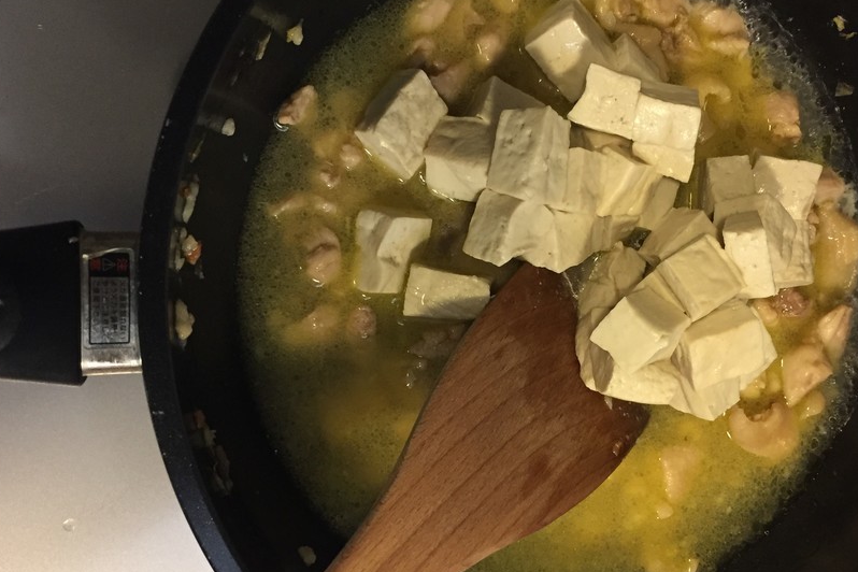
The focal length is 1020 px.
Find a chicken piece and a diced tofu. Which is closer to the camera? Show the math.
Chicken piece: at (835, 249), depth ~ 36.8 cm
Diced tofu: at (401, 122), depth ~ 33.3 cm
Compare the depths: 33.3 < 36.8
Closer: diced tofu
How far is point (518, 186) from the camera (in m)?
0.32
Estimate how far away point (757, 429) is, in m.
0.36
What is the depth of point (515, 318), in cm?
33.0
